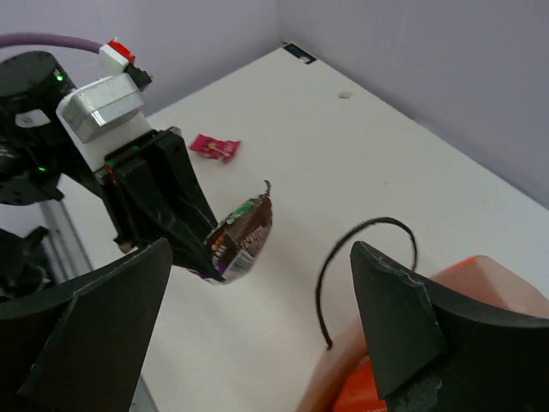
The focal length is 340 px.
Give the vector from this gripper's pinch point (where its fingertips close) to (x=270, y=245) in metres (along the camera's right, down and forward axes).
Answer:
(-0.001, 0.045, 0.446)

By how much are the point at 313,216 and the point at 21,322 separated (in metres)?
0.571

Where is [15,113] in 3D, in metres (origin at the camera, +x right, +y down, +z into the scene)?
(-0.197, -0.074, 0.252)

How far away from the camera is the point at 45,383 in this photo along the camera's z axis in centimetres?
7.0

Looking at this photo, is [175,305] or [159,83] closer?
[175,305]

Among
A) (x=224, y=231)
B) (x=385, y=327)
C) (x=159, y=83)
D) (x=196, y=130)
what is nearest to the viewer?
(x=385, y=327)

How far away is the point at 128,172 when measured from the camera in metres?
0.243

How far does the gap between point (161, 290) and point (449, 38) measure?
0.649m

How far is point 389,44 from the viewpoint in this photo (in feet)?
2.239

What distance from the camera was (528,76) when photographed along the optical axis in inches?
19.92

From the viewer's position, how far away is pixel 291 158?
0.702 m

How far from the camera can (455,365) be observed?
6.6 cm

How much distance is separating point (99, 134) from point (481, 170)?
2.168 feet

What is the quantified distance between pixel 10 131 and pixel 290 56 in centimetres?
76.8

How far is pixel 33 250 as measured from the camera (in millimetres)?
624

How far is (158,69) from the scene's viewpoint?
80.5cm

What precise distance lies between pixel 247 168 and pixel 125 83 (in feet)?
1.562

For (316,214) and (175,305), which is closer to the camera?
(175,305)

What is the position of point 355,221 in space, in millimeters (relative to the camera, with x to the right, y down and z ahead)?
(145, 19, 606)

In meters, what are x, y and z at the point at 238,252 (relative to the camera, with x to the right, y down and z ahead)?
(-0.028, 0.031, 0.254)

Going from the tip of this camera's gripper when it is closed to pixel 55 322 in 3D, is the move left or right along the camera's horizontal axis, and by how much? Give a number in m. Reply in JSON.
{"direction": "left", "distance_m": 0.041}

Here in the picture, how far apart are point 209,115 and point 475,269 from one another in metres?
0.674

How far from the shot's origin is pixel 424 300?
0.269 ft

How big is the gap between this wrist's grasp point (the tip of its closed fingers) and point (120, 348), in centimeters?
6.8

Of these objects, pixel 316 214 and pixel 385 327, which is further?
pixel 316 214

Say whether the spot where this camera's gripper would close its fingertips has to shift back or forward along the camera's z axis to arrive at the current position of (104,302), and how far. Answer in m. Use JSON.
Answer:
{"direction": "back", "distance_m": 0.057}

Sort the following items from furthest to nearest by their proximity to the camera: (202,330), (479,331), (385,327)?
1. (202,330)
2. (385,327)
3. (479,331)
